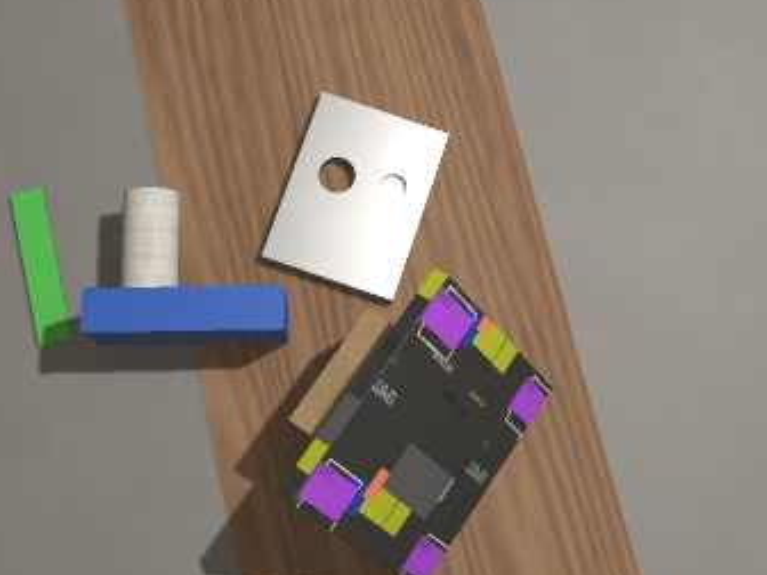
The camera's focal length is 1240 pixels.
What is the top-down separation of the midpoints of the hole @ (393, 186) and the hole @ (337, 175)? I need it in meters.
0.038
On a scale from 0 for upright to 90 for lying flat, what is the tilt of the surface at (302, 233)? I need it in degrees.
90
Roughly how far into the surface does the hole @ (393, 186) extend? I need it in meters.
0.005
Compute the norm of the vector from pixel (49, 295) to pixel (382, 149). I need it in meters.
0.234
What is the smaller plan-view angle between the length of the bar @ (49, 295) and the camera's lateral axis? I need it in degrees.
75
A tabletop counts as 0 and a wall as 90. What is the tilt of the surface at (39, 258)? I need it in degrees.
0
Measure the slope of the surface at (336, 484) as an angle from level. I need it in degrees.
51
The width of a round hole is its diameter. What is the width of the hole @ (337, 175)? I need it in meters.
0.024
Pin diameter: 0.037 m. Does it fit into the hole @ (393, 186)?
Nope
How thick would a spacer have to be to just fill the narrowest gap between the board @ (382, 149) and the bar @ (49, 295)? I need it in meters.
0.128
